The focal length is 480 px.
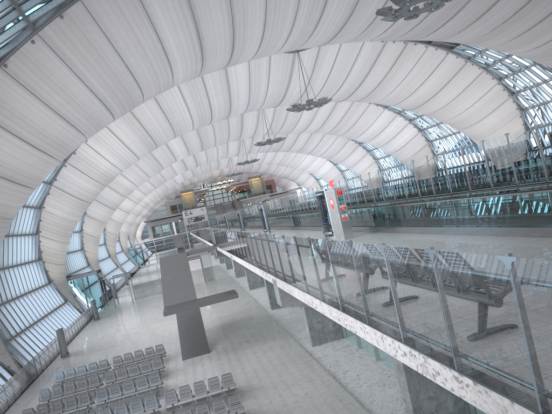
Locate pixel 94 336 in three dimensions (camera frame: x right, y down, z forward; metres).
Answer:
(-13.61, 9.69, 35.86)

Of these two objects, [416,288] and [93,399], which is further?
[93,399]

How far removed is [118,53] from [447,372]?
23.6 metres

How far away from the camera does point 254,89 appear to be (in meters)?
44.4

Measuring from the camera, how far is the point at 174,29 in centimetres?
2452

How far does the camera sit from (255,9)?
25.8 m

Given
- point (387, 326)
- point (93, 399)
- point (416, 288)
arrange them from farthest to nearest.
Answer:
point (93, 399) > point (387, 326) > point (416, 288)

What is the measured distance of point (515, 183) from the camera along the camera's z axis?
39.0ft

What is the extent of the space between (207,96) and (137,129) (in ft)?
22.0

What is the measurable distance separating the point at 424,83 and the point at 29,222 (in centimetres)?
3862

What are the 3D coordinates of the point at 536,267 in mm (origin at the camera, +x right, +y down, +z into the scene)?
(1550, 358, 2848)

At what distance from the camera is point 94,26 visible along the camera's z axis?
21.9 m

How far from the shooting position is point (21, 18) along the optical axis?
19453 mm

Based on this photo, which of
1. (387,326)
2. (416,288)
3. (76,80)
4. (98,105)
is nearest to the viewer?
(416,288)

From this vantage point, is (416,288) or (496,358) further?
(416,288)

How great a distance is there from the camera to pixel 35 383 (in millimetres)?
26057

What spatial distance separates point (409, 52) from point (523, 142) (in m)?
36.2

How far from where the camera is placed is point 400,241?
42.5ft

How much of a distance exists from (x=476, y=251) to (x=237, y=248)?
10.5m

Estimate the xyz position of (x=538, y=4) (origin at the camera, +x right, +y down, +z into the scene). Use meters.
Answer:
(16.79, -12.99, 30.61)

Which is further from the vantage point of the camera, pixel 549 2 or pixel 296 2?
pixel 549 2

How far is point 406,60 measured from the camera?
45.4 meters

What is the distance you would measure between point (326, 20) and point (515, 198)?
22.6 m
